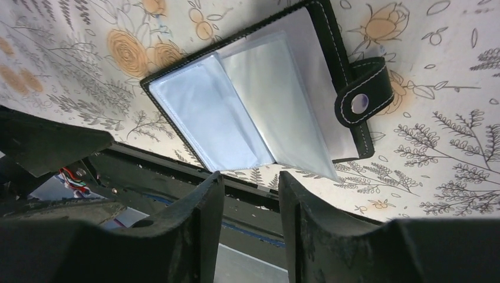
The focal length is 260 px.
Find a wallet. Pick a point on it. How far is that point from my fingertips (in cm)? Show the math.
Where the fingertips would meet: pixel (251, 175), depth ≈ 14.9 cm
Wallet: pixel (266, 101), depth ≈ 17.0 cm
Ahead = object depth − fingertip depth = 17.0 − 14.9 = 2.1 cm
Right of the fingertips ≈ 1.0 cm
Down from the fingertips ≈ -4.7 cm
Straight-line distance = √(ahead² + right² + down²) = √(2.1² + 1.0² + (-4.7)²) = 5.2 cm
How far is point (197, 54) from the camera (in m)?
0.178
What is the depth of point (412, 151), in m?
0.161
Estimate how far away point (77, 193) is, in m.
0.471
